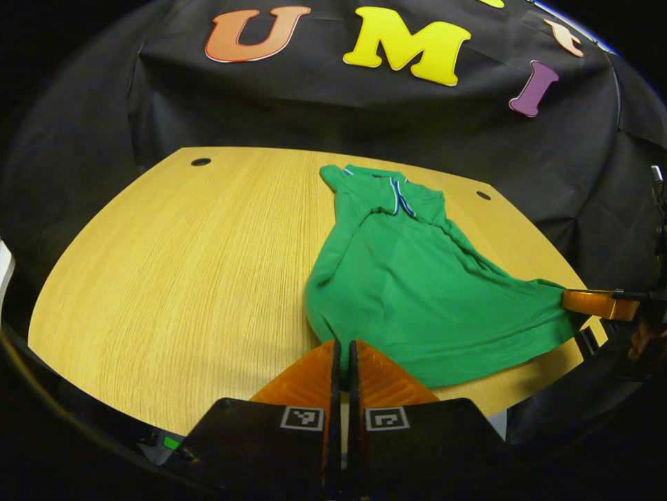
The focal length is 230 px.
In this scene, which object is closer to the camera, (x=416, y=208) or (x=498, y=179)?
(x=416, y=208)

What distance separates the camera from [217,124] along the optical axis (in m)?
0.494

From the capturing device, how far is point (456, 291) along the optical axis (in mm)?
276

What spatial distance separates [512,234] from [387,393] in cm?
55.0

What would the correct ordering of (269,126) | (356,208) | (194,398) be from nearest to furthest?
(194,398) < (356,208) < (269,126)

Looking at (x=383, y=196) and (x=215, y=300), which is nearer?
(x=215, y=300)

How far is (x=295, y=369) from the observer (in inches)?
3.90

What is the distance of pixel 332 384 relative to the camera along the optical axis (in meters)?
0.085

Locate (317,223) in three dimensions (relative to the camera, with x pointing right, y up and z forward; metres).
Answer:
(-0.026, 0.048, 0.345)

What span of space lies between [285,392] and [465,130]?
32.38 inches

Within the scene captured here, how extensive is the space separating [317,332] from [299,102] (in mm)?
623

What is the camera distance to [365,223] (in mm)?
361

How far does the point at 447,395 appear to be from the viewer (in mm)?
158

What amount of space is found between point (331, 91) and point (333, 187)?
35.2cm

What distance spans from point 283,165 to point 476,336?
541 millimetres

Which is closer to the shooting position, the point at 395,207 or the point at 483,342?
the point at 483,342

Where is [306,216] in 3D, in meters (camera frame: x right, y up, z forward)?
(-0.044, 0.064, 0.356)

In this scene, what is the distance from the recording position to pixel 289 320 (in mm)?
219

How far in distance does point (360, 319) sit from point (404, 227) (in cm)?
21.6

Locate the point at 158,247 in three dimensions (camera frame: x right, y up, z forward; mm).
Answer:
(-256, 6, 251)

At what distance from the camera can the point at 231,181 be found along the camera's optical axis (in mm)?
407

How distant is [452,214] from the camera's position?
42.5 centimetres

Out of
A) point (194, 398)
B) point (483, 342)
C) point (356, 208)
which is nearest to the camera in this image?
point (194, 398)
